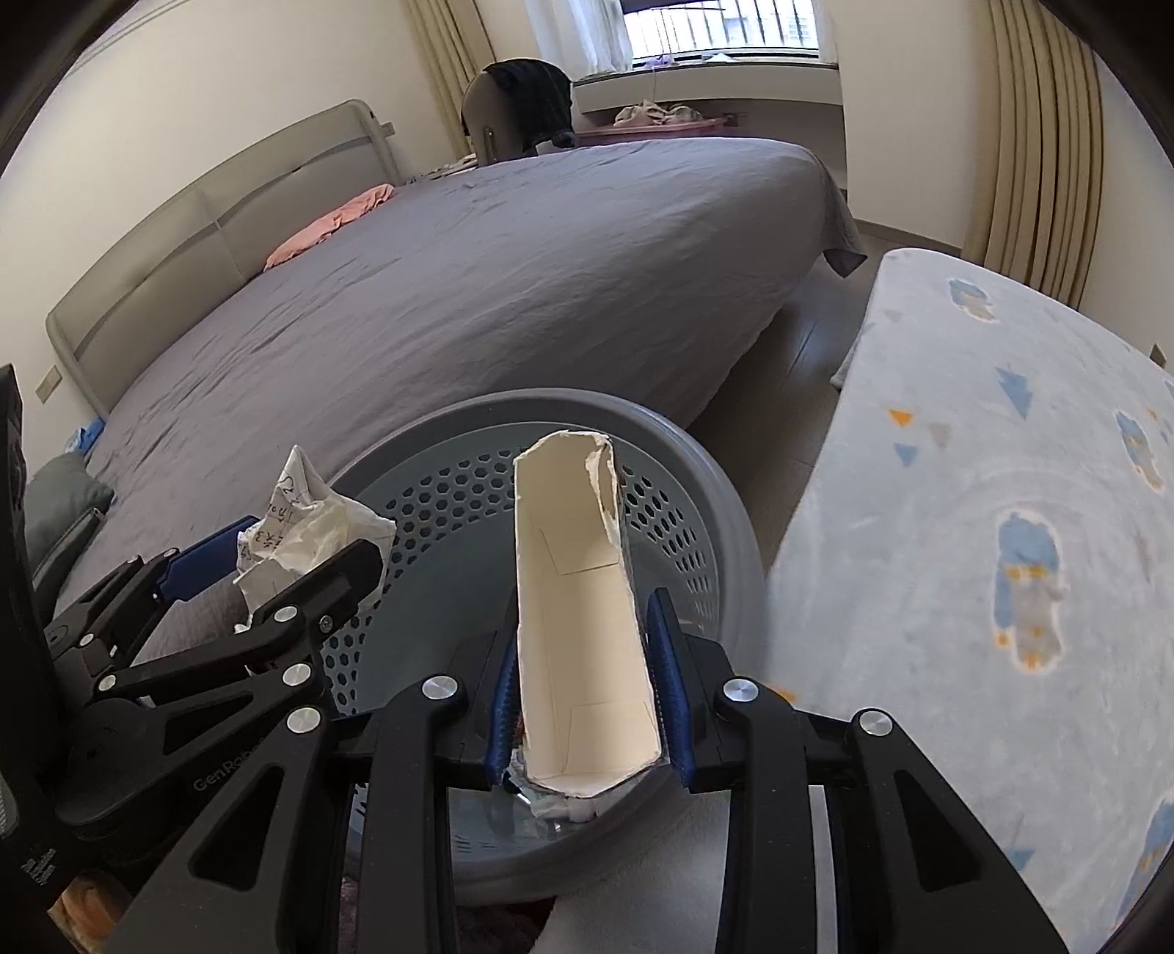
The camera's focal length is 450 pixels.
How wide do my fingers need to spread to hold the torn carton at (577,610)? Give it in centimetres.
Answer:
2.6
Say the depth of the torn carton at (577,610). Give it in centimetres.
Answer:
9.4
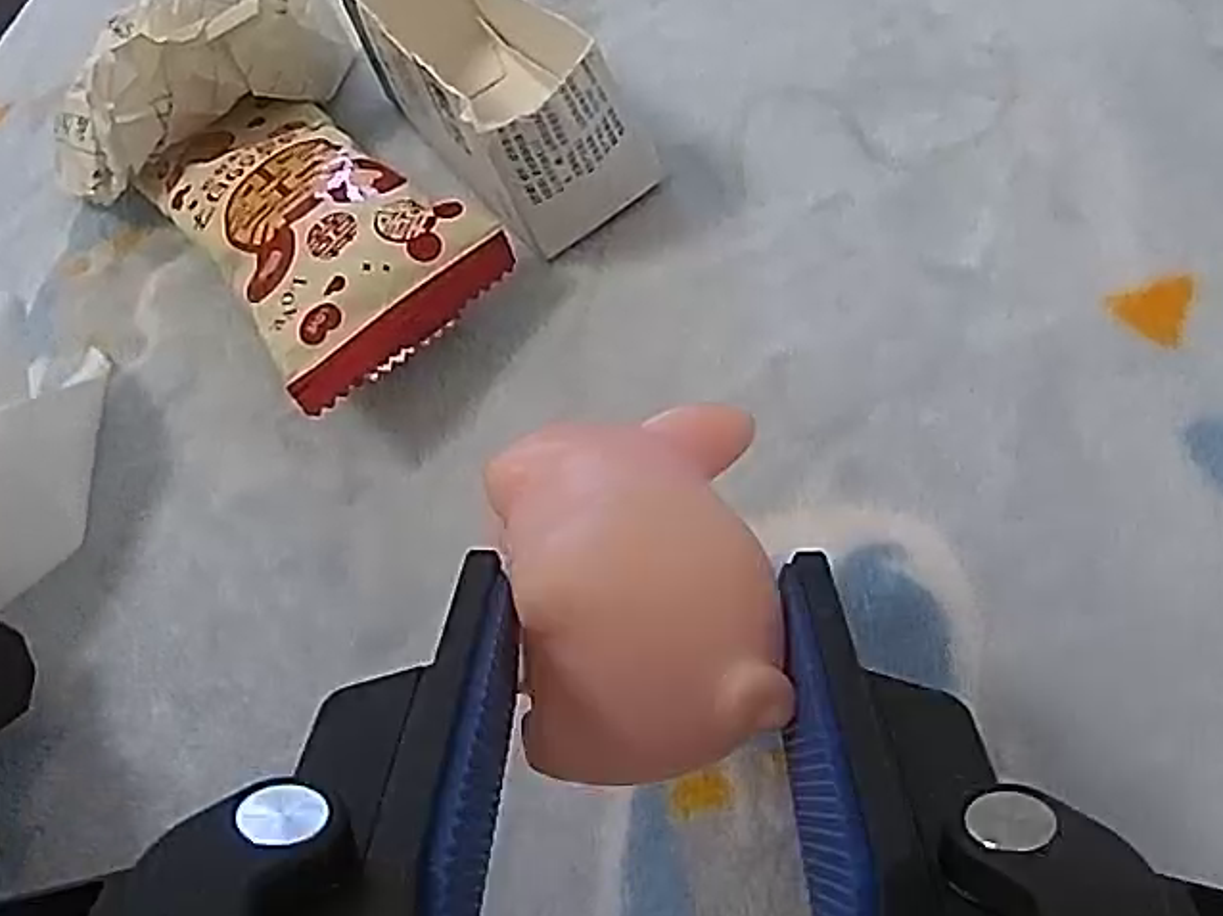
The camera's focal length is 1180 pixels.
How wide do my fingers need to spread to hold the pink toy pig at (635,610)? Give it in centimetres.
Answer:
2.4
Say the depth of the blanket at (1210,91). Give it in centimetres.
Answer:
21.1
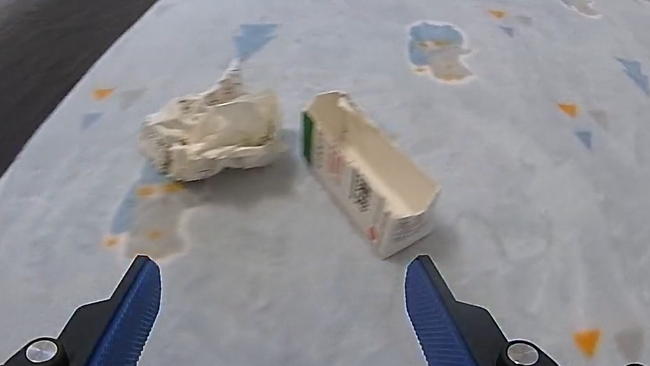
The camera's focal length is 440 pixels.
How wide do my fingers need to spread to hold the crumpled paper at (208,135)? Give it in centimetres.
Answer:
4.7
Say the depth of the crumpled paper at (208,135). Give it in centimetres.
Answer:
21.6
